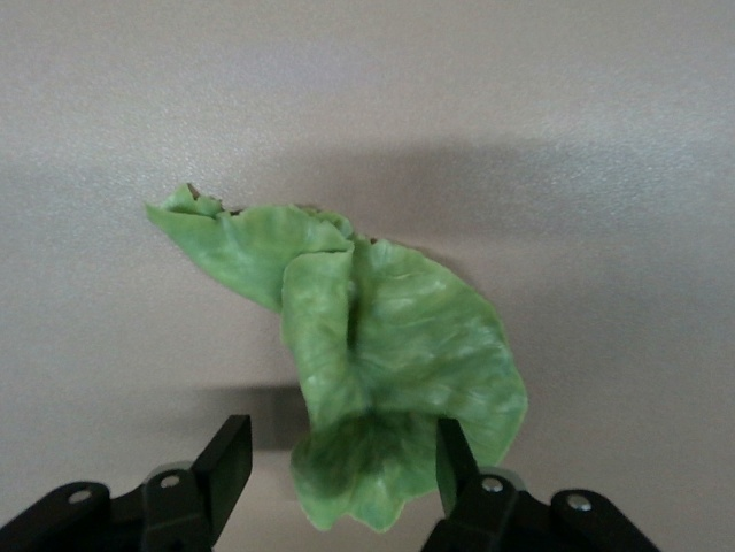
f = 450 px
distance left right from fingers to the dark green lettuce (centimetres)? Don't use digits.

Two centimetres right

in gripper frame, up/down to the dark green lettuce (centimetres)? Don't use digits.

Four centimetres up

